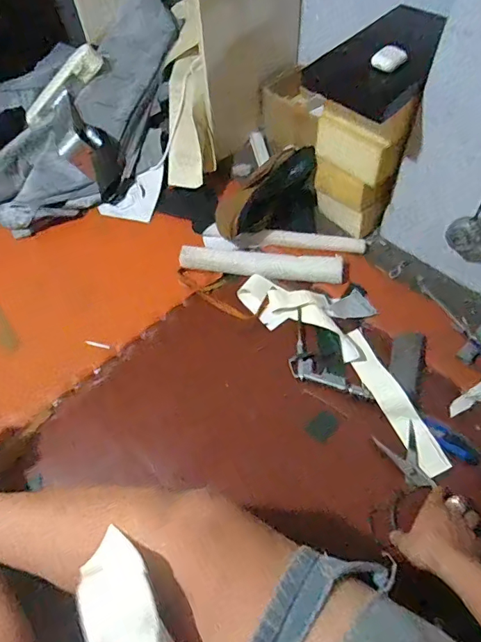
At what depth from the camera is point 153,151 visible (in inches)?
44.58

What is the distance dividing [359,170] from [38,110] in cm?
89.5

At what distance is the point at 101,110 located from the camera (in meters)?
1.150

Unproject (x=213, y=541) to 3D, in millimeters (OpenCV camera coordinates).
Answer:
(-27, 219, 449)

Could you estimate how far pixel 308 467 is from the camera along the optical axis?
2.507ft

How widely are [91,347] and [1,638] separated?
0.505m

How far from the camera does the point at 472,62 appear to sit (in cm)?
67.2

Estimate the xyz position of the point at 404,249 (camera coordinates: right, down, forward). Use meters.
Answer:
(0.349, -0.152, 0.978)

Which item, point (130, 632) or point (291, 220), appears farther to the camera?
point (291, 220)

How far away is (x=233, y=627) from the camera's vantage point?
419 millimetres

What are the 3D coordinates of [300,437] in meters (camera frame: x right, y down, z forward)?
(0.103, 0.202, 0.786)

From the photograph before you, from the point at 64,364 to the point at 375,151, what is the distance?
712mm

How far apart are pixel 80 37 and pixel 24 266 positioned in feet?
2.315

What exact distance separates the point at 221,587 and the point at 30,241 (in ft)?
2.976

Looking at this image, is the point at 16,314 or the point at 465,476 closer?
the point at 465,476

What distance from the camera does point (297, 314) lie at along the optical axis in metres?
0.892

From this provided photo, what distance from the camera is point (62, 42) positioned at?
49.73 inches

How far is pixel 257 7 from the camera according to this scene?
1058 mm

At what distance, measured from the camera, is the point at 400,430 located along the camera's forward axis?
0.776m

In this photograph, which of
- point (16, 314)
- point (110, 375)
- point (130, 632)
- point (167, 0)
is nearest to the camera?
point (130, 632)

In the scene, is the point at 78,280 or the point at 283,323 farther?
the point at 78,280

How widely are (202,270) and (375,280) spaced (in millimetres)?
378

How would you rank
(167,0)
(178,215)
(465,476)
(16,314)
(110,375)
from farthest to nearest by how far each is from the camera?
(167,0) → (178,215) → (16,314) → (110,375) → (465,476)
